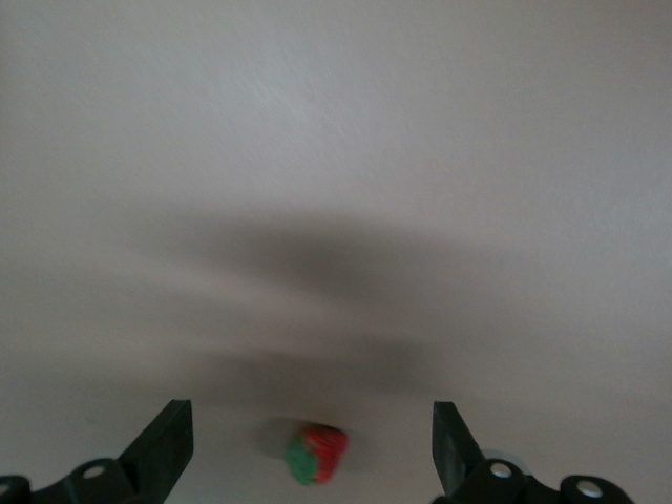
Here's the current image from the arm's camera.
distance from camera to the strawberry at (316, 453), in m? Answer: 0.239 meters.
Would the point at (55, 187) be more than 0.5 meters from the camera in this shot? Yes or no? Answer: No.
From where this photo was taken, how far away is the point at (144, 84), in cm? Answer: 21.0 centimeters.
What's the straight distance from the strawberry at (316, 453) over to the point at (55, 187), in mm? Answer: 208 millimeters.
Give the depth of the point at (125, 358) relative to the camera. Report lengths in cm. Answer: 23.8 centimeters.
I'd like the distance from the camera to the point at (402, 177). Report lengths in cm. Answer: 22.9 centimeters.
